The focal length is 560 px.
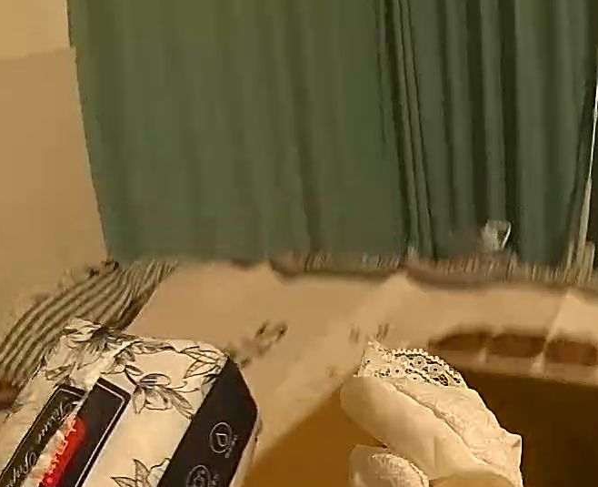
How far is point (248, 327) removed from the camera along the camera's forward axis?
29.58 inches

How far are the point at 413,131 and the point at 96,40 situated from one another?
1.55 metres

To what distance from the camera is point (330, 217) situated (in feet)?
6.70

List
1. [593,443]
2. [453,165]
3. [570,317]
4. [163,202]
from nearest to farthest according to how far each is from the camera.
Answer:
1. [593,443]
2. [570,317]
3. [163,202]
4. [453,165]

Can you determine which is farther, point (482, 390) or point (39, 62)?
point (39, 62)

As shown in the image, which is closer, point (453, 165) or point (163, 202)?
point (163, 202)

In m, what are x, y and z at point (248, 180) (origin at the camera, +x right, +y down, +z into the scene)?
(-0.154, -0.189, 1.670)

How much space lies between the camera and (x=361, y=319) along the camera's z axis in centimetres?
69.8

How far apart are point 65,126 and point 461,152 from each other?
1.75 meters

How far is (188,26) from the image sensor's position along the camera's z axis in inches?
55.65

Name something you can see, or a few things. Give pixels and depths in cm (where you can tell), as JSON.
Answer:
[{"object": "open cardboard box", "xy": [540, 484], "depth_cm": 36.7}, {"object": "cream lace cloth", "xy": [430, 458]}]

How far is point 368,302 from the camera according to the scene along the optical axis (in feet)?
2.40

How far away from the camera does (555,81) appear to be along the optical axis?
207.4 centimetres

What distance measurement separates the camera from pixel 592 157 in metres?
2.03

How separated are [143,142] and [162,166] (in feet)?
0.29

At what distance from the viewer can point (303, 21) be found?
6.046 feet

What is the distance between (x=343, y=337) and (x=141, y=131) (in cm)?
87.6

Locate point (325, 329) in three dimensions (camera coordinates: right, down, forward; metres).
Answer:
(0.034, 0.107, 0.700)
